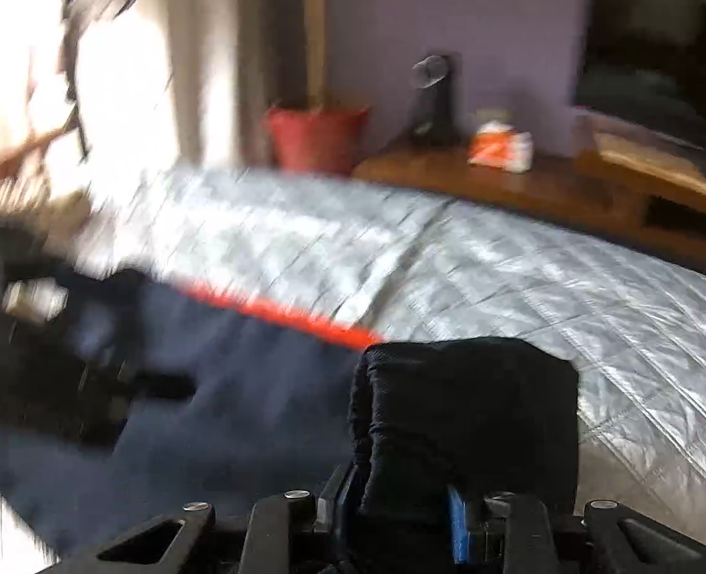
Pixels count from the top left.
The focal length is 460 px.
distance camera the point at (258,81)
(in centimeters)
118 cm
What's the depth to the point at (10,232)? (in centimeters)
20 cm
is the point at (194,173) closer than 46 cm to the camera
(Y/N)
N
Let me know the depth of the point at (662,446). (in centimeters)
26 cm
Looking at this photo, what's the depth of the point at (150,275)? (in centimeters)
40 cm
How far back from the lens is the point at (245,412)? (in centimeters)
27 cm
